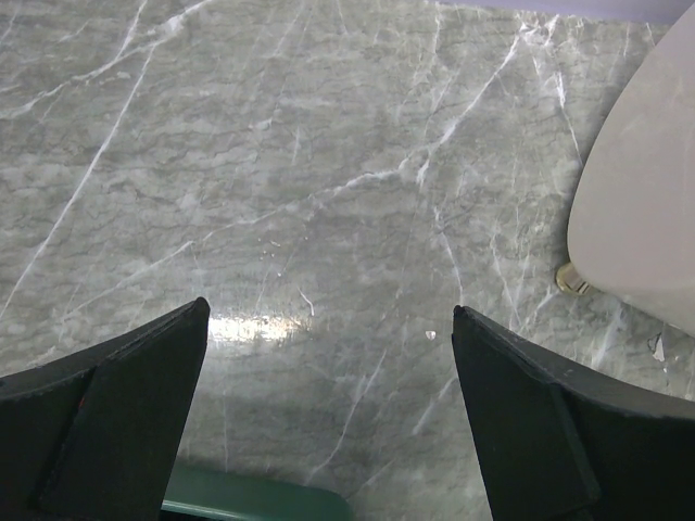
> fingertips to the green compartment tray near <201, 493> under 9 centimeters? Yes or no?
no
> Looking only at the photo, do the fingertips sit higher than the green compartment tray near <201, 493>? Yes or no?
yes
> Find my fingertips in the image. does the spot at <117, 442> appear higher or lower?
lower
